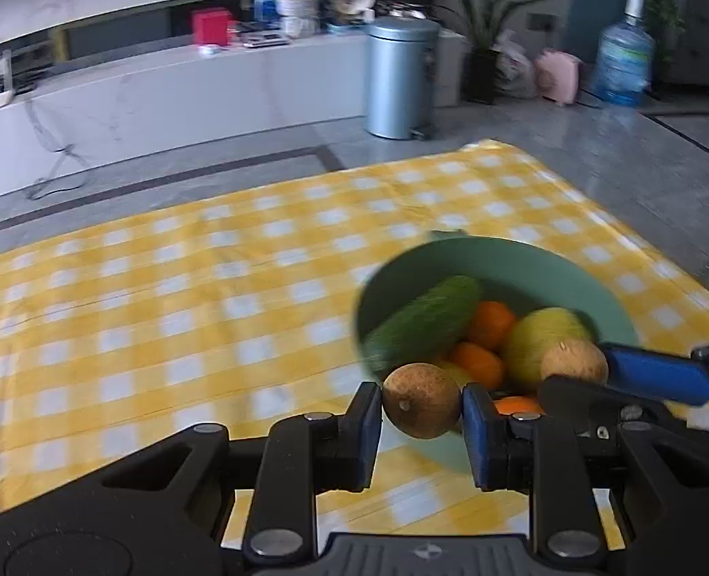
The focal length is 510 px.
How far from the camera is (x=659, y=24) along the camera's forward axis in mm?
2057

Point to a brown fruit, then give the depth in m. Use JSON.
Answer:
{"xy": [422, 399], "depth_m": 0.150}

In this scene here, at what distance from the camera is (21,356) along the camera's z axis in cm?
40.5

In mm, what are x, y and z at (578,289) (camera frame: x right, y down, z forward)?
(175, 1, 370)

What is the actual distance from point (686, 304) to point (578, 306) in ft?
0.605

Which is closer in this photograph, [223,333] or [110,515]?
[110,515]

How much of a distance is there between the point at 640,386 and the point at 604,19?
277.3cm

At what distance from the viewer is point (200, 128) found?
1.664 m

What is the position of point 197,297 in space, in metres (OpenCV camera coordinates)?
(-0.150, 0.009, 0.468)

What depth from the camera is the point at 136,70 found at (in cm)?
147.3

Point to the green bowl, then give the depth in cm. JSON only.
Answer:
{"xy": [587, 289], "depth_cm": 36.4}

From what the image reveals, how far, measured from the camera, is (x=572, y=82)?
6.520 feet

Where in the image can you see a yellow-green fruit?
[549, 341]

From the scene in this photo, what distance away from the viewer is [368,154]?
5.316 ft

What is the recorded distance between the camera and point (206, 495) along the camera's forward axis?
0.080m

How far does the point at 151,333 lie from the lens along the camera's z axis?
1.419 feet

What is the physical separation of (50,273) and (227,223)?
21.8cm

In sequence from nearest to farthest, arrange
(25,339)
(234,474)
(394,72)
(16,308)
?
(234,474)
(25,339)
(16,308)
(394,72)

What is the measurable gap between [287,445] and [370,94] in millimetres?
1725

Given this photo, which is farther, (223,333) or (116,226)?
(116,226)
